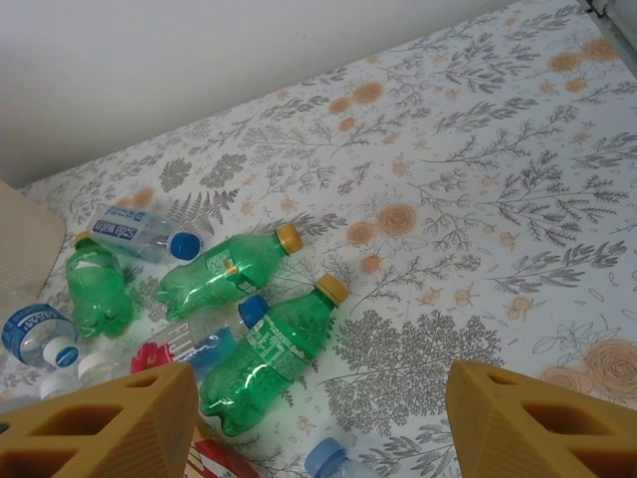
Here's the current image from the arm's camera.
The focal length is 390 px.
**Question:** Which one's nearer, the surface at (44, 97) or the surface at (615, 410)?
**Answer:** surface at (615, 410)

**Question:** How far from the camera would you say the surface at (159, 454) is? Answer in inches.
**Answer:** 2.9

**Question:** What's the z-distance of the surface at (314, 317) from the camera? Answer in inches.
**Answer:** 13.6

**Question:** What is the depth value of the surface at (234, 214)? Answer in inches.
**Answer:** 19.6

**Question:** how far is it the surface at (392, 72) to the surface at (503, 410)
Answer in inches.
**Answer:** 20.4

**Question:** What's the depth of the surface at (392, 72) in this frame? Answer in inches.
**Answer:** 20.4

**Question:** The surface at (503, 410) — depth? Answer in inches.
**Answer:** 2.7

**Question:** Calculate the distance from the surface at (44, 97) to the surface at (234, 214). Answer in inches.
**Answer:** 16.5

